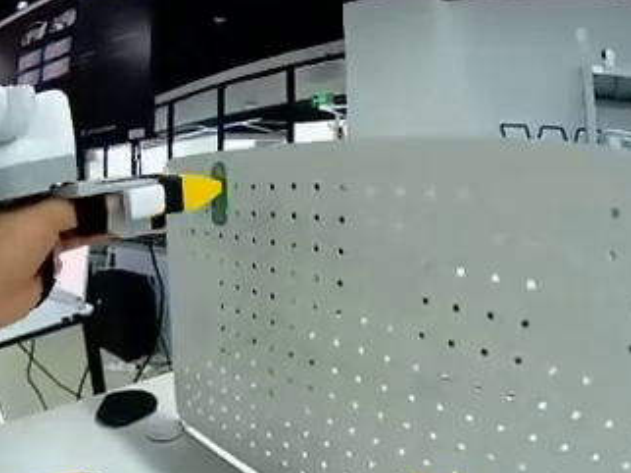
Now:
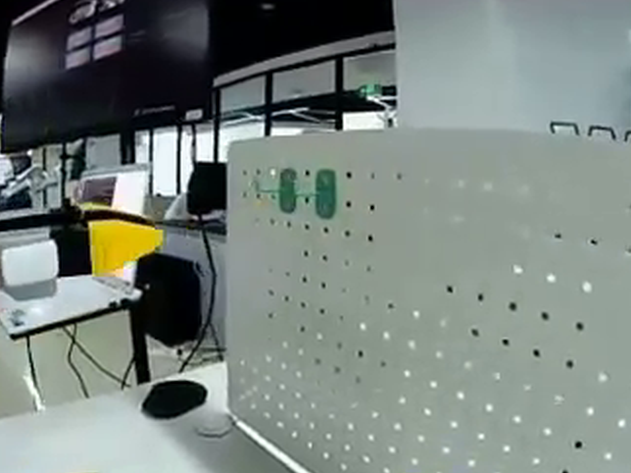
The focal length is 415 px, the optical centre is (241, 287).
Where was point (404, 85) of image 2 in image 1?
[354, 94]
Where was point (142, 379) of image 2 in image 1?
[97, 391]
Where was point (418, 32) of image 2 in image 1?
[367, 41]
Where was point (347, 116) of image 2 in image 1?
[299, 126]
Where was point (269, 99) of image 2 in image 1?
[221, 111]
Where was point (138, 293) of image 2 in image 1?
[89, 308]
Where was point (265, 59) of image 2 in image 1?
[216, 73]
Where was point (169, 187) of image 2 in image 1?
hidden
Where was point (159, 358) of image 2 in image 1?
[117, 372]
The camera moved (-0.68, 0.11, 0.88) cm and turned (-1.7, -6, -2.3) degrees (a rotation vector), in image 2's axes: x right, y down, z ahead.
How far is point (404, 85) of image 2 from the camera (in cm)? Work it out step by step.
Match in image 1: (354, 94)
Lens distortion: too large to triangulate
Depth by eye ≈ 257.2 cm
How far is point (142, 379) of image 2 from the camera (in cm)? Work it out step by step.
Match in image 1: (97, 391)
Lens distortion: too large to triangulate
Depth by eye ≈ 97.0 cm
